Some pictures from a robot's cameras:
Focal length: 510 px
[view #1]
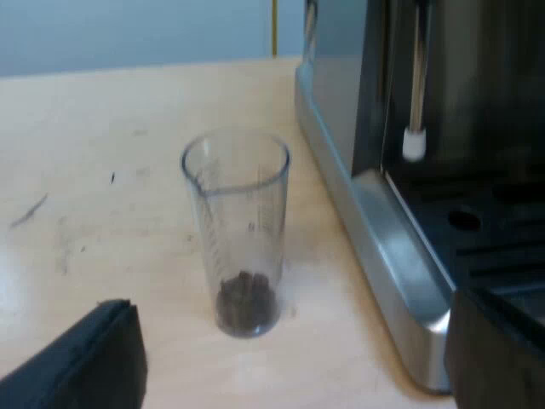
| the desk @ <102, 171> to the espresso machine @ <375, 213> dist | 242 mm |
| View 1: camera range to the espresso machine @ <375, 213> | 309 mm |
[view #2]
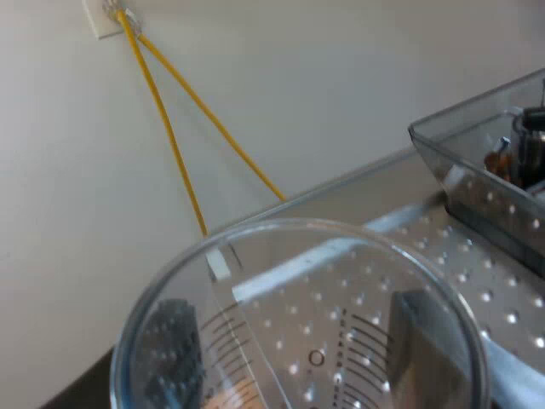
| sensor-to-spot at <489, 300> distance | 275 mm |
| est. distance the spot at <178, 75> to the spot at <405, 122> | 530 mm |
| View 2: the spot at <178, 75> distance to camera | 933 mm |
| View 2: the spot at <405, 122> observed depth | 1180 mm |
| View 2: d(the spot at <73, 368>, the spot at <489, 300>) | 1019 mm |
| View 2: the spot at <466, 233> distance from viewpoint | 319 mm |
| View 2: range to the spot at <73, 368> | 1092 mm |
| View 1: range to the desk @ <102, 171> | 432 mm |
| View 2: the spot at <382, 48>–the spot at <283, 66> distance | 224 mm |
